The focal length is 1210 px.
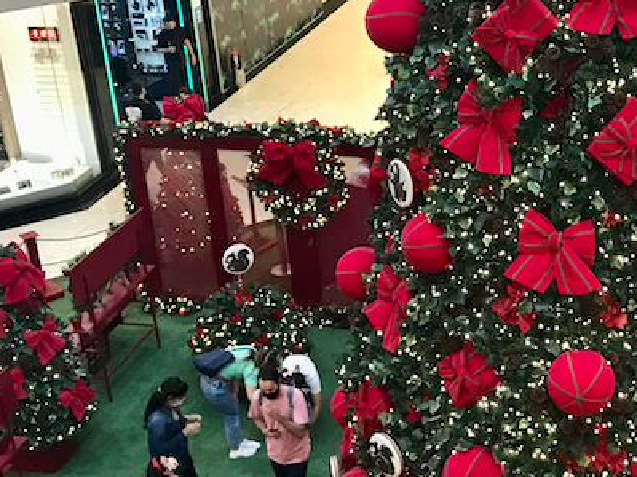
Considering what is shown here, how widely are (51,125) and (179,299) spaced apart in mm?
4321

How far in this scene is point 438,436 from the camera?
18.6ft

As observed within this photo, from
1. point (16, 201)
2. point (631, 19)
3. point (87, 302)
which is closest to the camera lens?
point (631, 19)

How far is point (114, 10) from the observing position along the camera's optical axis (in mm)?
15281

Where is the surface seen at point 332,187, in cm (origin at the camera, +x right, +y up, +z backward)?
(13, 44, -1044)

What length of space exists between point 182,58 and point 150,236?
17.5 feet

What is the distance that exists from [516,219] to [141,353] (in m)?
6.22

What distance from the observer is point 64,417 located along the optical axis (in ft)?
30.0

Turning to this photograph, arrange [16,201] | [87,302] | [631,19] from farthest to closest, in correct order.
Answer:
1. [16,201]
2. [87,302]
3. [631,19]

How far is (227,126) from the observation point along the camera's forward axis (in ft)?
35.7

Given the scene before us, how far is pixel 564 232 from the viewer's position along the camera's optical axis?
5176 millimetres

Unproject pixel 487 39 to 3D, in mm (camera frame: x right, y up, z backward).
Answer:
(720, 848, -5103)

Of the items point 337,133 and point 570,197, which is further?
point 337,133

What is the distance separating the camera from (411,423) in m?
5.97

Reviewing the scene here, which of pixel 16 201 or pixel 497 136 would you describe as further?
pixel 16 201

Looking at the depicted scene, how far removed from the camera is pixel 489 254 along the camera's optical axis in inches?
213

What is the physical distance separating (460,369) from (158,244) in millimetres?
6269

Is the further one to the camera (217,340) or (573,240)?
(217,340)

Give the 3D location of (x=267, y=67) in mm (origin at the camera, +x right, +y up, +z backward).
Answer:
(-792, 2722, -19526)

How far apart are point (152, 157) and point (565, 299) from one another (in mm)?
6384

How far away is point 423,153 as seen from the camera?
18.5 feet

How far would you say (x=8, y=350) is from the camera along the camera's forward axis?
29.7ft

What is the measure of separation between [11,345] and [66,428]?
0.72 meters
